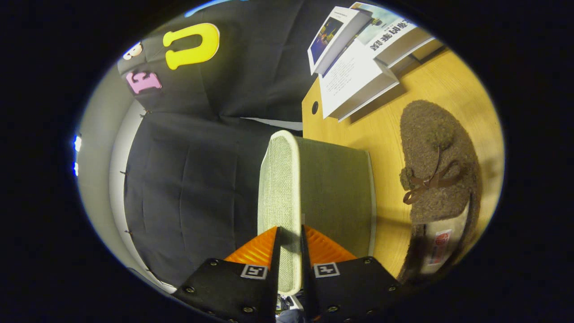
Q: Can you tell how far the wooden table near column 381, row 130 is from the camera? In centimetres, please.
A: 21.9
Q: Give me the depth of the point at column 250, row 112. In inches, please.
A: 35.3
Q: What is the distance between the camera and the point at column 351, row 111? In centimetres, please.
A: 23.4
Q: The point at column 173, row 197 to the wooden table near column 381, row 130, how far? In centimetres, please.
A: 112.7
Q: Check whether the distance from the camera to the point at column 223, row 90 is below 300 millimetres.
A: no
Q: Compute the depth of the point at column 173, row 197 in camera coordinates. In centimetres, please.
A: 73.7
